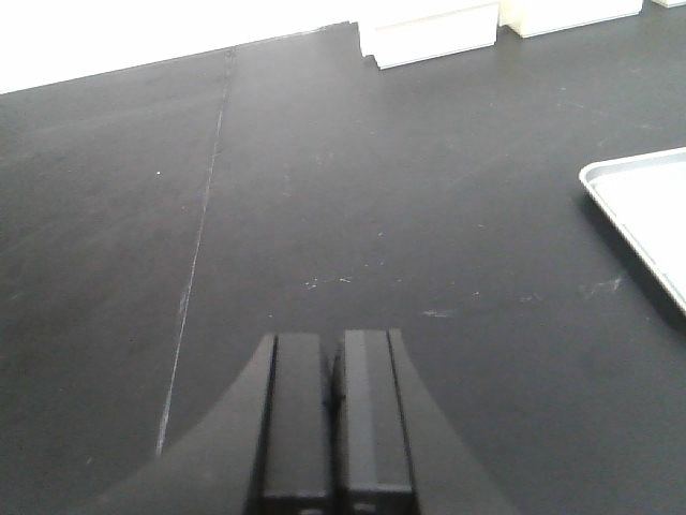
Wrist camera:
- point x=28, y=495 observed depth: 24.5 cm.
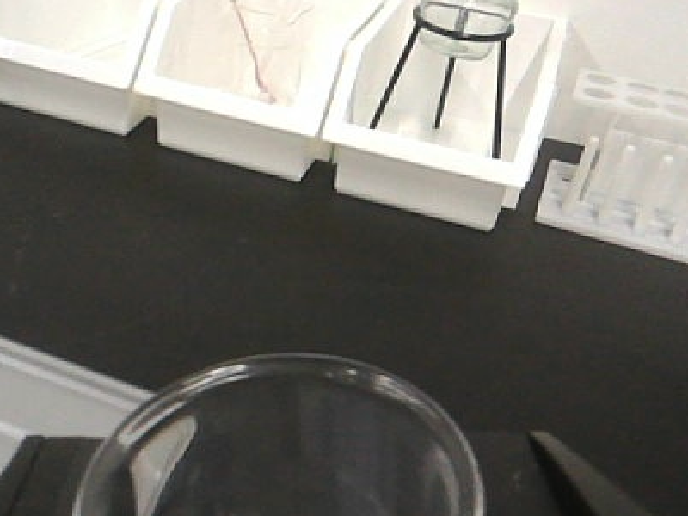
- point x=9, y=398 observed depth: 44.0 cm.
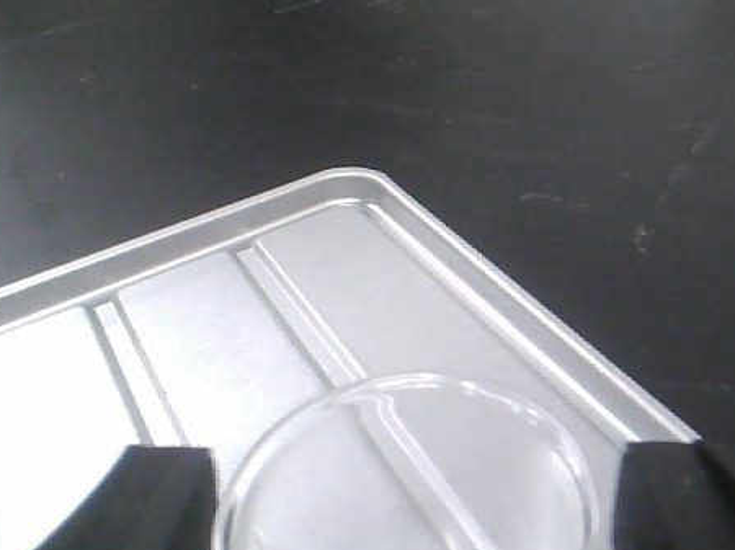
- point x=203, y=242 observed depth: 25.0 cm.
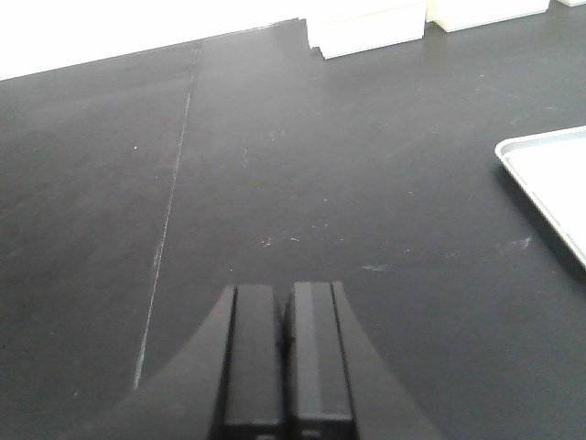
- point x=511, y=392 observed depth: 21.1 cm.
